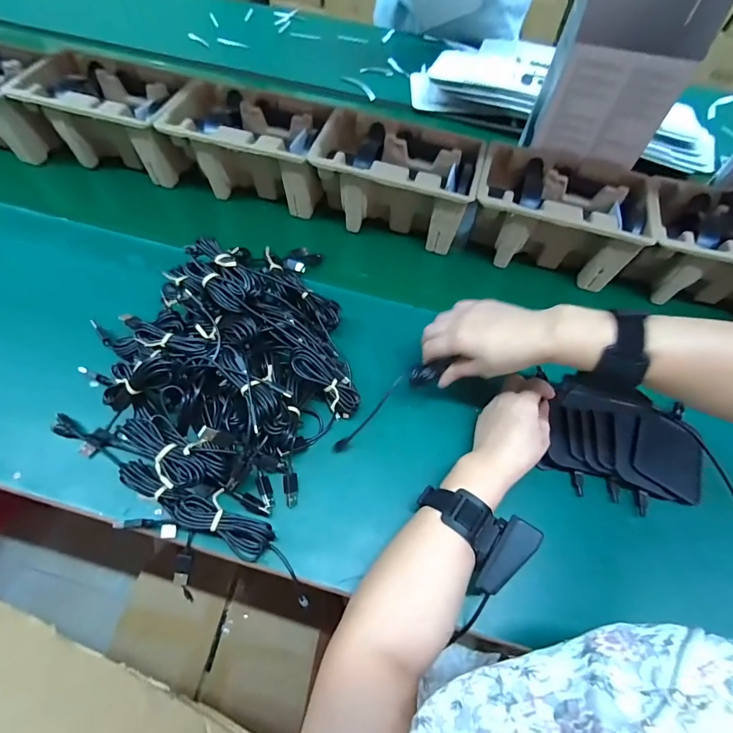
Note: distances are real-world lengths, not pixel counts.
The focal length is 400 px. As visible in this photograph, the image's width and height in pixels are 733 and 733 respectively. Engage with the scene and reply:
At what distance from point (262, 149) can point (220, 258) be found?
0.671 feet

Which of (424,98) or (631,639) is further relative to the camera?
(424,98)

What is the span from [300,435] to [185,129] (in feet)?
1.49

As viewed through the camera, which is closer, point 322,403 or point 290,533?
point 290,533

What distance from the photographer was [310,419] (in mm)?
440

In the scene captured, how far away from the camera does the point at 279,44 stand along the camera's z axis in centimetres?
91.2

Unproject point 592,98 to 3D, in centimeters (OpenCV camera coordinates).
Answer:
(29.3, -34.6, 51.3)

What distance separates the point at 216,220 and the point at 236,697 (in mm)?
853

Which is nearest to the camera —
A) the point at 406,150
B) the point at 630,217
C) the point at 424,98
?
the point at 630,217

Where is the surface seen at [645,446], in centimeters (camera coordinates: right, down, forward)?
(30.5, 8.8, 42.6)

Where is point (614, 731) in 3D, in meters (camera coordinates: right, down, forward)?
(0.123, 0.180, 0.191)

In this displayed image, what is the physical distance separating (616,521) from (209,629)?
0.74 metres

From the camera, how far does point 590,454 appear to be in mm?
419

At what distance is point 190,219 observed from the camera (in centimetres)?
69.6

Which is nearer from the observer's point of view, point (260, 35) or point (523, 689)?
point (523, 689)

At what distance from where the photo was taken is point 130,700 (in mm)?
361

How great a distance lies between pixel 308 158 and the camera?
0.52 m

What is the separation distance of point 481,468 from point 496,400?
87 millimetres

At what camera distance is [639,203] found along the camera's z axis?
521mm

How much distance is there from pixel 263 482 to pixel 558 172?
21.95 inches

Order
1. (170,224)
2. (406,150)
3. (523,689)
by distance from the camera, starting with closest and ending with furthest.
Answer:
(523,689) < (406,150) < (170,224)

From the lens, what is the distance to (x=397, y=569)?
0.33 m

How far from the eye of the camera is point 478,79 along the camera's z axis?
29.22 inches
